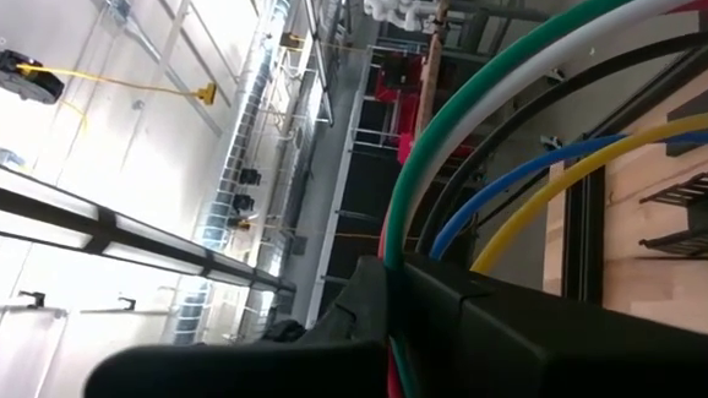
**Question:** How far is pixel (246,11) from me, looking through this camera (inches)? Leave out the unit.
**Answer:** 169.3

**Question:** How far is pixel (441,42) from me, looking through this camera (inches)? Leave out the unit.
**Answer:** 113.4

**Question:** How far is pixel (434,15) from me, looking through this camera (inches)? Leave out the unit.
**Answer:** 107.1

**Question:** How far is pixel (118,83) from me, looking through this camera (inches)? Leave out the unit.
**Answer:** 109.9

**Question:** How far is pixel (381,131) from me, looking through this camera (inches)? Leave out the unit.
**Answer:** 183.7

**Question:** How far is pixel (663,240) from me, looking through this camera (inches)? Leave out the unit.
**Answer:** 13.9

